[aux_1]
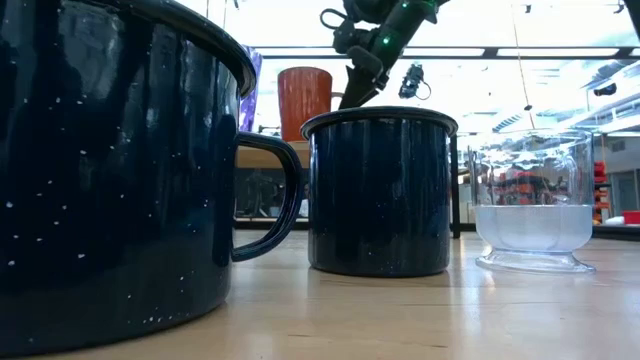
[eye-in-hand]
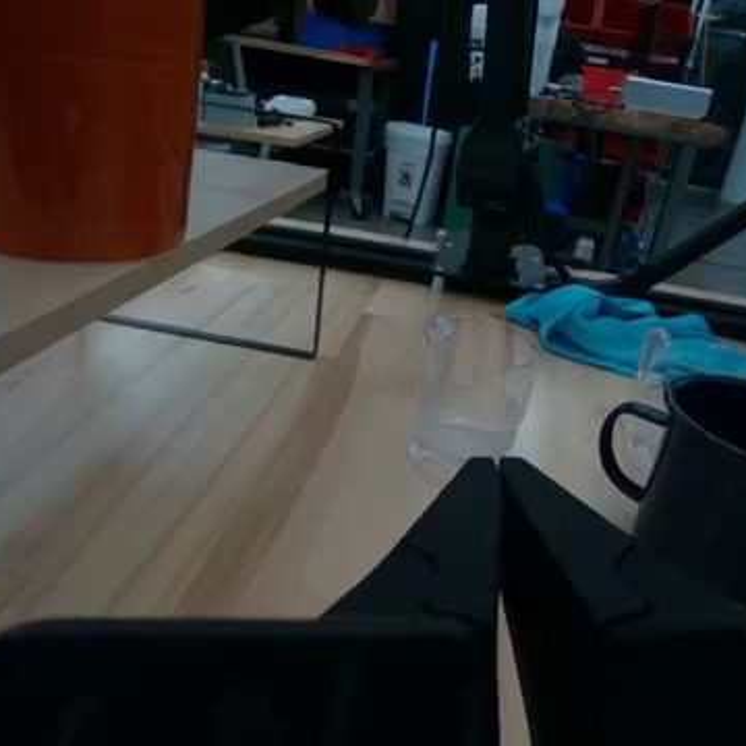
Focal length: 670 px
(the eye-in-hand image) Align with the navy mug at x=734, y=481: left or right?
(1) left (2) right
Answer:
(2)
